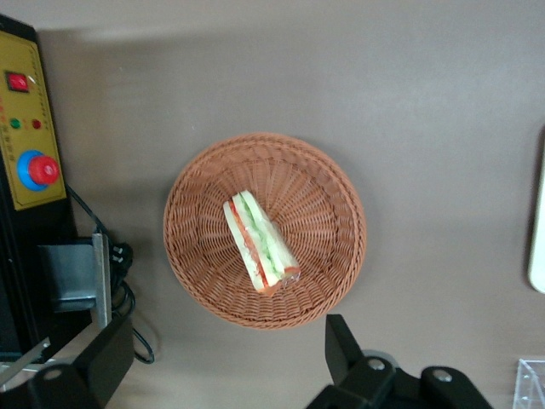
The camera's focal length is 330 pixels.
the round reddish-brown basket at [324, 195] observed depth ... 19.3 inches
the round reddish-brown basket left-right relation to gripper ... Right
distance, fingertips to the sandwich ... 10.7 inches
Tool tip up/down in camera frame to the round reddish-brown basket ... Up
